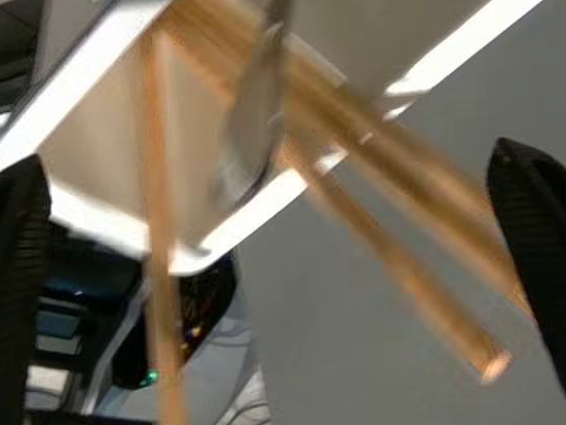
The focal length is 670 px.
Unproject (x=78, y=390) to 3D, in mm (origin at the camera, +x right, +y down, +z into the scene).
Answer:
(-261, 226, 818)

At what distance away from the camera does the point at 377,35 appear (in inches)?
7.30

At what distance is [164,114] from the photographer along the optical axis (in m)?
0.212

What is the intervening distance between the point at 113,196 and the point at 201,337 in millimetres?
662

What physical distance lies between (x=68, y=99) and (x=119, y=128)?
4.6cm

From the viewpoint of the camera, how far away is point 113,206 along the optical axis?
0.190 meters

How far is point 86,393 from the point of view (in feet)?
2.691

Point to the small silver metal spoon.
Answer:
(264,91)

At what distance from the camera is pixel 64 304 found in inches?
30.29

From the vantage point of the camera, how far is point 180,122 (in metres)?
0.214

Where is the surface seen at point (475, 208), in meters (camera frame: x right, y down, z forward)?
(0.041, -0.001, 0.151)

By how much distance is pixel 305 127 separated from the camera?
185 mm

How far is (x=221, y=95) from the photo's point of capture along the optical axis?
210 mm
